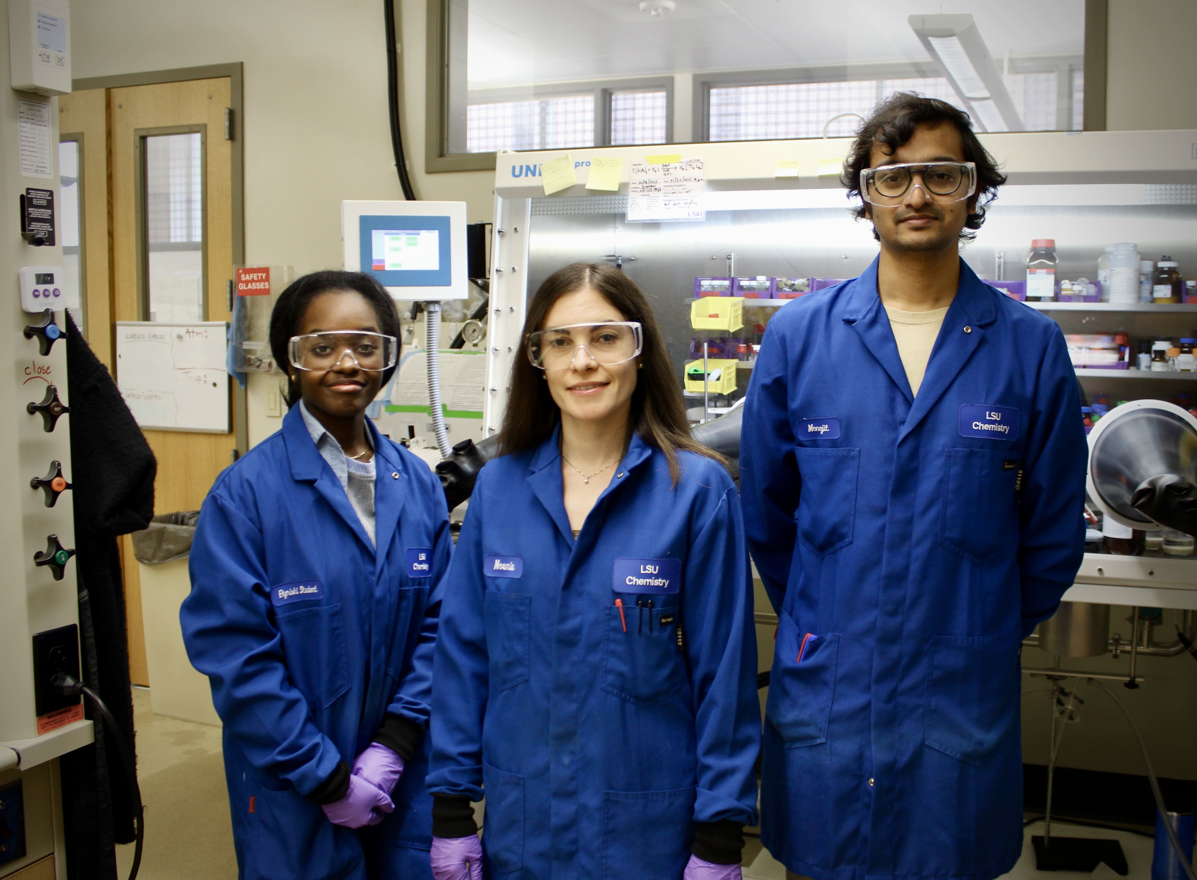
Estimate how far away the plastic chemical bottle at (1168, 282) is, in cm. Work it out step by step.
Opposite edges: (1167, 255), (1166, 303)
Real span ≈ 13.7 cm
Span in the image = √((1167 - 1166)² + (303 - 255)²) = 48 px
Focal length ≈ 890 px
Distance from the camera = focal length × real span / span in the image = 890 × 13.7 / 48 = 254.0 cm
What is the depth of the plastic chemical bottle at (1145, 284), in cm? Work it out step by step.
Opposite edges: (1148, 259), (1144, 303)
Real span ≈ 12.6 cm
Span in the image = √((1148 - 1144)² + (303 - 259)²) = 44 px
Distance from the camera = focal length × real span / span in the image = 890 × 12.6 / 44 = 254.9 cm
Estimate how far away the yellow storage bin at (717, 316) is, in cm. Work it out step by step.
Opposite edges: (690, 313), (742, 315)
Real span ≈ 15.9 cm
Span in the image = √((742 - 690)² + (315 - 313)²) = 52 px
Distance from the camera = focal length × real span / span in the image = 890 × 15.9 / 52 = 272.1 cm
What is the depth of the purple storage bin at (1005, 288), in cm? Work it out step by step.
Opposite edges: (983, 280), (1025, 281)
Real span ≈ 12.5 cm
Span in the image = √((1025 - 983)² + (281 - 280)²) = 42 px
Distance from the camera = focal length × real span / span in the image = 890 × 12.5 / 42 = 264.9 cm
